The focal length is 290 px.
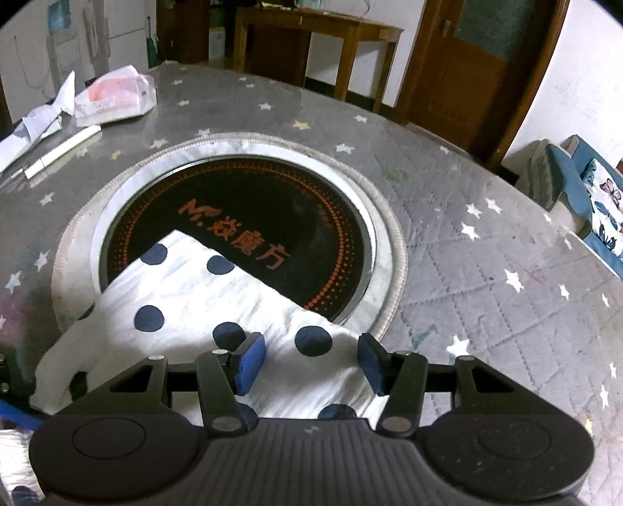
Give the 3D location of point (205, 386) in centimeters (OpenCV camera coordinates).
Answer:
(-2.9, 3.2, 7.2)

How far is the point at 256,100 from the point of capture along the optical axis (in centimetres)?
39.8

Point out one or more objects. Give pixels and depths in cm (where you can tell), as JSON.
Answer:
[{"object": "hob", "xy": [241, 233], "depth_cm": 23.4}, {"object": "blue sofa", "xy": [584, 194]}, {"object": "white pen", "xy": [62, 152]}, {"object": "wooden side table", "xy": [324, 26], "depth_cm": 101.4}, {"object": "plastic bag", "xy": [116, 97], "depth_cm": 28.5}]

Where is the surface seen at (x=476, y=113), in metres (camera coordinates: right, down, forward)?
(1.207, -1.145, 1.642)

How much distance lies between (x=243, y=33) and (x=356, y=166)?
1616 millimetres

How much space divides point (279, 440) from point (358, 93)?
2.35m

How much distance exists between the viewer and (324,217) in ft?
0.84

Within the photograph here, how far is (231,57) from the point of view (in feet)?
9.05

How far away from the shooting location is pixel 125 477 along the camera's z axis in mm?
33

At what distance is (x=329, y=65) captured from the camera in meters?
1.84

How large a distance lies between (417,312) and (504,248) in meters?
0.16

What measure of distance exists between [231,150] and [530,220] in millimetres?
407

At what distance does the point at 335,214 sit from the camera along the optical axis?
26.2cm

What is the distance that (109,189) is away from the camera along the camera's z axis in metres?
0.24

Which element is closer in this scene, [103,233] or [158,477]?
[158,477]

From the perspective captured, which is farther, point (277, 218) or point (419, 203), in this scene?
point (419, 203)

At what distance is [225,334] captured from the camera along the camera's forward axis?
15.7cm

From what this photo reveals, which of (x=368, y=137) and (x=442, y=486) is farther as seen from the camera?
(x=368, y=137)
